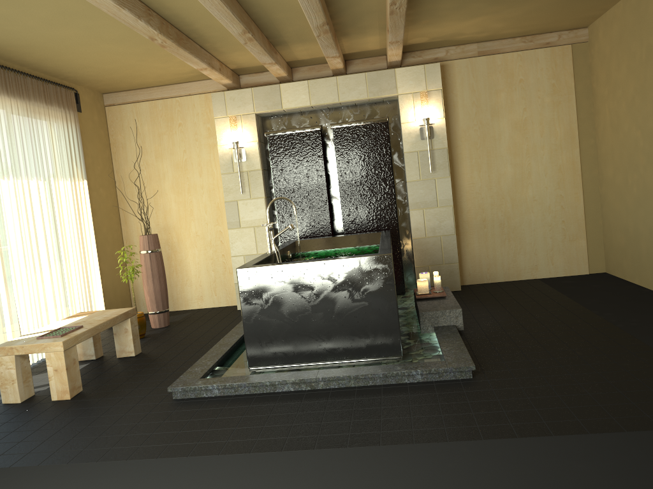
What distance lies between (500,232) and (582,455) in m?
4.18

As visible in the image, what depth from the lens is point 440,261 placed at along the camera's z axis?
239 inches

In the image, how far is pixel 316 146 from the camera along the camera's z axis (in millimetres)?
6141

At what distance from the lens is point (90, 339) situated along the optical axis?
481 cm

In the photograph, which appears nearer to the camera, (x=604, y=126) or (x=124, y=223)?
(x=604, y=126)

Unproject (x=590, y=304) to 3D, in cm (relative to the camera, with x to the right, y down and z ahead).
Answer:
(228, 59, 488)

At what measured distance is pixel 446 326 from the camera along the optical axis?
4.33 meters

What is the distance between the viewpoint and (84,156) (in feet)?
20.1

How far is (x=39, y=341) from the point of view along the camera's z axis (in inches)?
152

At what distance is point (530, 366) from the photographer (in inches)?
137

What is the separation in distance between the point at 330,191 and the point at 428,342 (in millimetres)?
2710

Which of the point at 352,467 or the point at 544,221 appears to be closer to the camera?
the point at 352,467

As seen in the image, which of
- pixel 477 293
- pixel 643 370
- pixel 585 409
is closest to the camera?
pixel 585 409

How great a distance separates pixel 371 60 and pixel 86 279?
386 cm

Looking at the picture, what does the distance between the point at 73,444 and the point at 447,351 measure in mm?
2280

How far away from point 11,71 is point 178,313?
304 centimetres

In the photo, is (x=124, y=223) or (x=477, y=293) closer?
(x=477, y=293)

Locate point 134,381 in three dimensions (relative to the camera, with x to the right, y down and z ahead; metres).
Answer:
(-1.38, 1.05, 4.08)

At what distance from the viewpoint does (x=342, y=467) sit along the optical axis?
8.05ft

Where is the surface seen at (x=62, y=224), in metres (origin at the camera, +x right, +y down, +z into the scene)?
(-2.56, -0.11, 5.50)

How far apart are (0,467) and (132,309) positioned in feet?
6.71

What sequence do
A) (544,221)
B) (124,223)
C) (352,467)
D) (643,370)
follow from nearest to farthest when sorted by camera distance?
(352,467), (643,370), (544,221), (124,223)

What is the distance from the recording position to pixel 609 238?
19.7 ft
